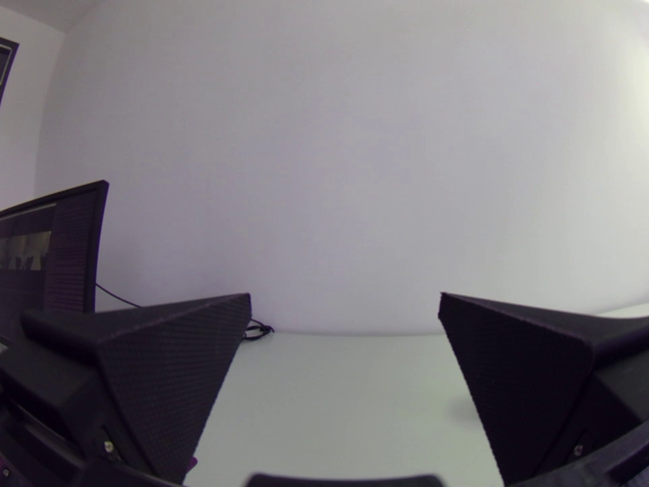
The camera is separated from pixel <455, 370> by 552 millimeters.
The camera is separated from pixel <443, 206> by 750 millimeters.
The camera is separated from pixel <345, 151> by 799 millimeters.
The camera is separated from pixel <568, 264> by 658 millimeters.
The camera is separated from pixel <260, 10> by 799 millimeters.
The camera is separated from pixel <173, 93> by 913 millimeters.
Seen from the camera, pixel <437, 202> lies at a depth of 753 millimeters.
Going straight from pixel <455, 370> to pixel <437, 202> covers 422 millimeters.
